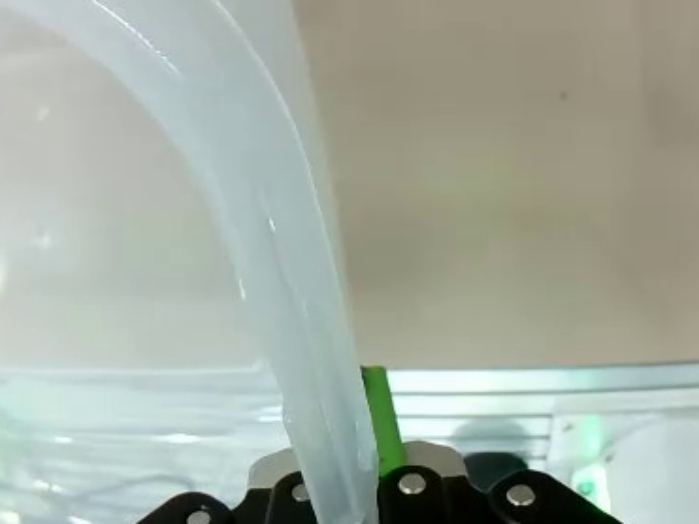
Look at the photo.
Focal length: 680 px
farther target (pixel column 590, row 466, pixel column 556, row 159): Pixel column 590, row 466.
pixel column 340, row 149 depth: 309 mm.
pixel column 526, row 453 camera distance: 594 mm.
pixel column 694, row 492 camera range: 529 mm.
